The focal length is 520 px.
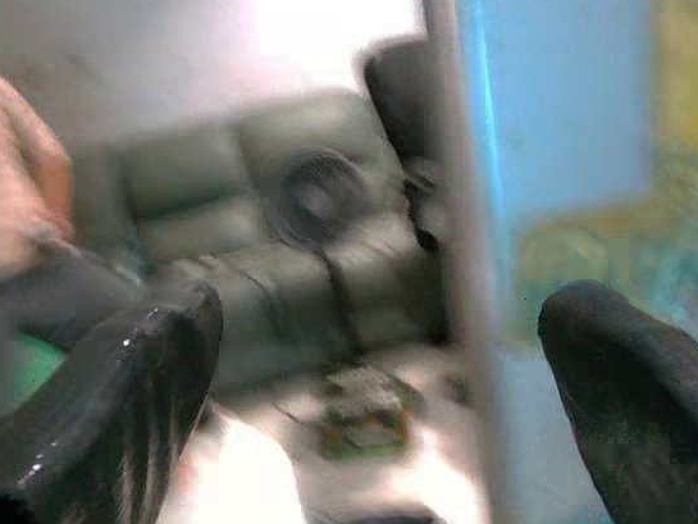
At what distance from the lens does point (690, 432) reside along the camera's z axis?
0.061 metres

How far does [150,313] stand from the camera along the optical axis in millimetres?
78

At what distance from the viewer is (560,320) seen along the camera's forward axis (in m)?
0.093

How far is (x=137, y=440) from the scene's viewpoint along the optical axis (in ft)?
0.218

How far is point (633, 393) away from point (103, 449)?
6.9cm

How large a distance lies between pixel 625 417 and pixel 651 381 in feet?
0.033

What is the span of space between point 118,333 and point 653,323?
7.7 cm

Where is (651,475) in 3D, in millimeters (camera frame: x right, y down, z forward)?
(41, 29, 70)

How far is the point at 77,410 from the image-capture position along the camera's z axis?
58 millimetres

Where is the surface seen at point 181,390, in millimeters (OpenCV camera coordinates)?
(-27, 20, 82)

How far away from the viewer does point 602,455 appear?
0.269 ft

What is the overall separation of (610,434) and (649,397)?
0.015 meters

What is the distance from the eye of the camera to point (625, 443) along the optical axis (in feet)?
0.247

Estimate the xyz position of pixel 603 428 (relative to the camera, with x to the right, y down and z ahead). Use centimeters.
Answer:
(4.0, 2.6, 8.1)

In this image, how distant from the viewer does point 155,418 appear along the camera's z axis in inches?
2.82

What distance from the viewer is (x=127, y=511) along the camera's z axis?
6.6cm
